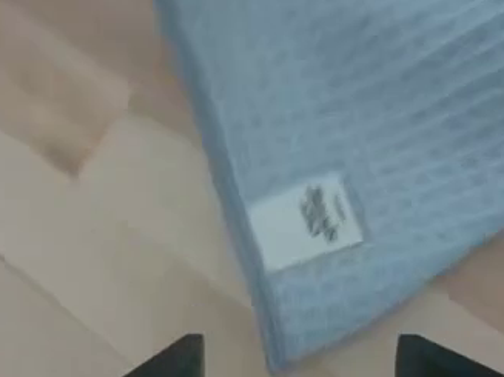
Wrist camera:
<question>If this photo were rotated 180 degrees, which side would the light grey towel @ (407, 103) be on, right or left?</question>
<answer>left</answer>
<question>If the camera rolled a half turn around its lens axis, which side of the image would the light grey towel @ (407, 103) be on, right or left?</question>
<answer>left</answer>
